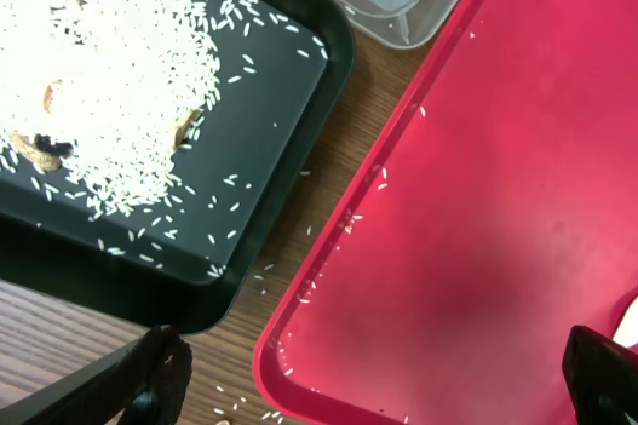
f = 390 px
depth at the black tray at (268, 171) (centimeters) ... 23.1
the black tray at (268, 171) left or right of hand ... left
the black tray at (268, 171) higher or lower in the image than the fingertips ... higher
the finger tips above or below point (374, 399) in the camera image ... above
